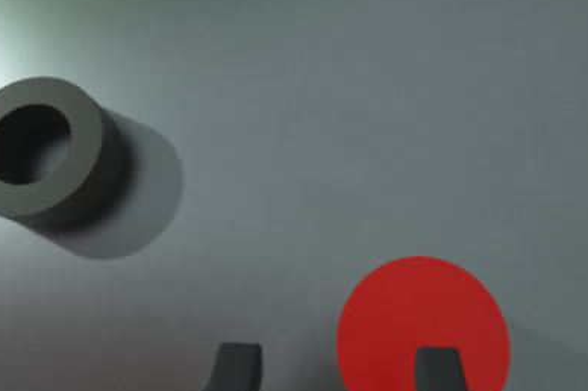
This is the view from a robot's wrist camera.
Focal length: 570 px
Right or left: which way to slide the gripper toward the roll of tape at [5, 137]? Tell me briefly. Left, no doubt.
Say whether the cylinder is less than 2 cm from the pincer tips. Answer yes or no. no
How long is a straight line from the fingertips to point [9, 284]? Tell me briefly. Estimated at 16 cm.
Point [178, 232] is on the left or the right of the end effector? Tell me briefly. Should be left.
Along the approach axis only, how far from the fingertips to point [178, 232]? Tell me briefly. Still 10 cm.
